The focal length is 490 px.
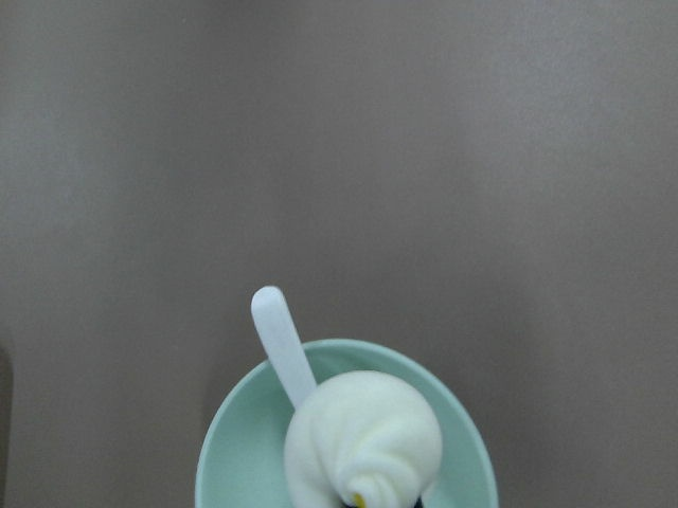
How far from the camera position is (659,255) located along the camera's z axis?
0.257 meters

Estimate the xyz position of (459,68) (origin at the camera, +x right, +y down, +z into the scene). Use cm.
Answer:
(7.5, -11.6, 30.7)

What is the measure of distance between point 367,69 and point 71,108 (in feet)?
0.740

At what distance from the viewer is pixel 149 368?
305mm

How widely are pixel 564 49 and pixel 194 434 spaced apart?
31.9 centimetres

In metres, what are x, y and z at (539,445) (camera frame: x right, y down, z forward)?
(0.101, 0.098, 0.248)

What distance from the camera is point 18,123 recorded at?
1.238 feet

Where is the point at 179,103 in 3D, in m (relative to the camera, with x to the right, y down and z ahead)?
(-0.114, -0.106, 0.347)

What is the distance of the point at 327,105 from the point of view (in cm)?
32.1

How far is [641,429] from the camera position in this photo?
0.787 ft

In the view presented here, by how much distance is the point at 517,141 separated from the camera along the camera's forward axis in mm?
288

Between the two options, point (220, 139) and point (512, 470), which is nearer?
point (512, 470)

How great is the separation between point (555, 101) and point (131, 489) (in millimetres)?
340

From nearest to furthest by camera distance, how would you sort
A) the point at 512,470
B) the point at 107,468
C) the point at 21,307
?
1. the point at 512,470
2. the point at 107,468
3. the point at 21,307

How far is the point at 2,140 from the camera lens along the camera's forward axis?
0.377 m

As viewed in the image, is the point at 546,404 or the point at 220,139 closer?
the point at 546,404

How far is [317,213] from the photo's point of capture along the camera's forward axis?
0.305 meters

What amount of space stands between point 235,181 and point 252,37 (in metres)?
0.109

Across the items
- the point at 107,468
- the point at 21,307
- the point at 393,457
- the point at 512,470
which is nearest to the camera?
the point at 393,457

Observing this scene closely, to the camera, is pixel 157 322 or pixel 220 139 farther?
pixel 220 139

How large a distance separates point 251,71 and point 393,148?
119 mm

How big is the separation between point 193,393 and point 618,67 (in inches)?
12.47

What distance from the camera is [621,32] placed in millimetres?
290
